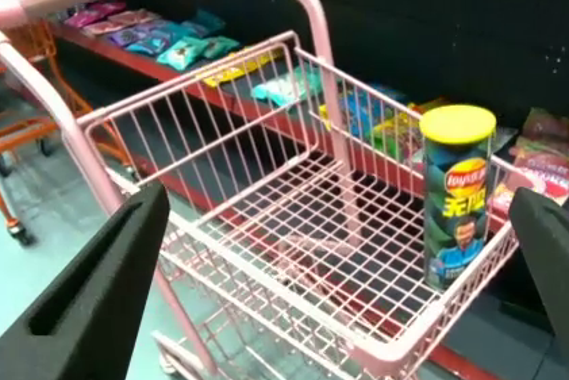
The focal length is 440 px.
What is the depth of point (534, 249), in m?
0.114
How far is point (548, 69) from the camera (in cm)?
86.6
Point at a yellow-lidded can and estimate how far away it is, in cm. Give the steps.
Position in the image: (458, 126)
Edge pixels: (425, 196), (485, 196)
Size in the image = 485 - 425 = 60 px
Actual size ≈ 6.1 cm
Depth = focal length × actual size / size in the image = 440 × 6.1 / 60 = 44.7 cm
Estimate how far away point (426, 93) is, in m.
1.068
